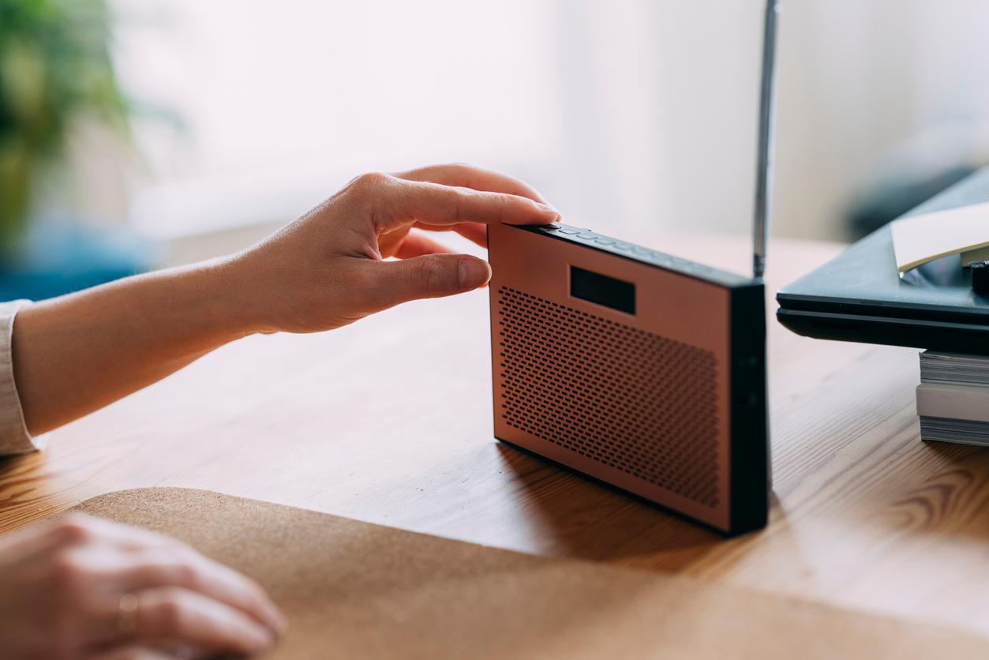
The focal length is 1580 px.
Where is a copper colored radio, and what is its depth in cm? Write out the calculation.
Position in the image: (634, 370)
Edges: (488, 242), (767, 489)
Size in the image = √((767 − 488)² + (489 − 242)²) = 373 px
Physical size ≈ 16.5 cm
Distance from the camera = focal length × physical size / size in the image = 1580 × 16.5 / 373 = 69.9 cm
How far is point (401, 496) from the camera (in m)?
0.750
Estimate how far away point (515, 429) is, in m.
0.791
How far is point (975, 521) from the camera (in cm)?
69.0
